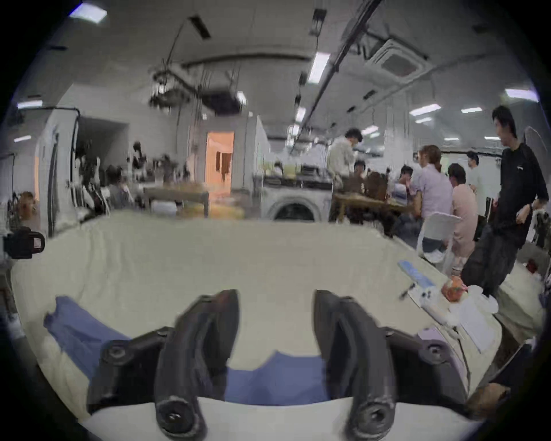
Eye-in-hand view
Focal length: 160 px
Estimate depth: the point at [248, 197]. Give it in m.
About 5.545 meters
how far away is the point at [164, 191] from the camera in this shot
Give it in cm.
About 101.2 centimeters
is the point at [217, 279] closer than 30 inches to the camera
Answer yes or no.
Yes
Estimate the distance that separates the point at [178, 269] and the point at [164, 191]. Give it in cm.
About 86.3 centimeters
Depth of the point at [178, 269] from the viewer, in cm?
About 42.8 centimeters
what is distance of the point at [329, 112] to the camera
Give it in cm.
About 693.2 centimeters
